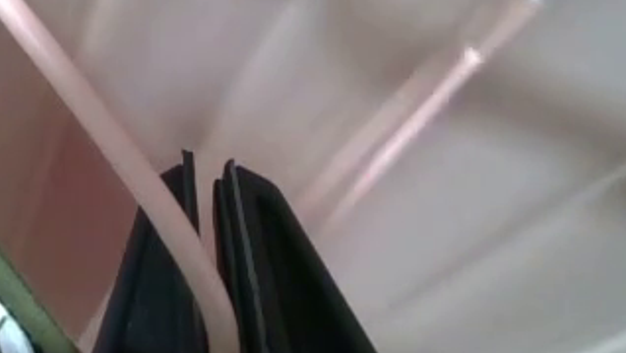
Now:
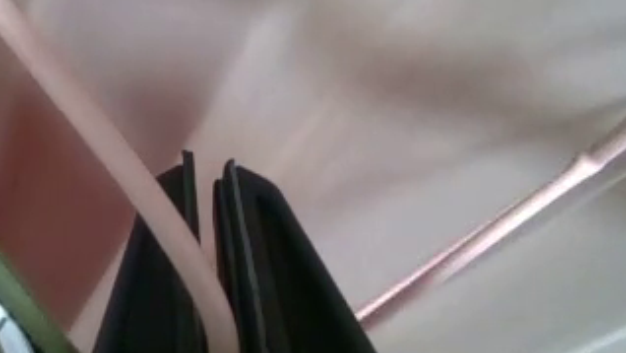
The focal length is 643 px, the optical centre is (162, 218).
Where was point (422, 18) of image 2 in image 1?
[433, 11]
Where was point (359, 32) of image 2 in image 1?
[377, 21]
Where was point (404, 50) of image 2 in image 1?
[417, 39]
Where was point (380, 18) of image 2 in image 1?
[396, 9]
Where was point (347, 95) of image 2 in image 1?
[366, 80]
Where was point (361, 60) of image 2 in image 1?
[379, 47]
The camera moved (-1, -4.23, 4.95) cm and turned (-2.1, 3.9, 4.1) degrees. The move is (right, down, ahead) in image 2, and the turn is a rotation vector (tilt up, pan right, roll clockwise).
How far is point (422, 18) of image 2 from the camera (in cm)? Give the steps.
Same point in image 1: (433, 11)
Lens distortion: small
Corrected for the turn = (433, 11) rotated by (2.1, -3.9, -4.1) degrees = (370, -27)
Disparity in x = 370 - 422 = -52 px
Pixels from centre = 370 - 162 = 208 px
Depth = (focal length × move right - pixels from centre × move ahead) / disparity = (643 × (-1) - 208 × 4.95) / (-52) = (-643 - 1029.6) / (-52) = -1672.6 / (-52) = 32.2 cm
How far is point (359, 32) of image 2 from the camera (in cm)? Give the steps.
Same point in image 1: (377, 21)
Lens distortion: small
Corrected for the turn = (377, 21) rotated by (2.1, -3.9, -4.1) degrees = (316, -14)
Disparity in y = -14 - 32 = -46 px
Pixels from centre = -14 - 218 = -232 px
Depth = (focal length × move down - pixels from centre × move ahead) / disparity = (643 × (-4.23) - (-232) × 4.95) / (-46) = (-2719.89 - (-1148.4)) / (-46) = -1571.49 / (-46) = 34.2 cm
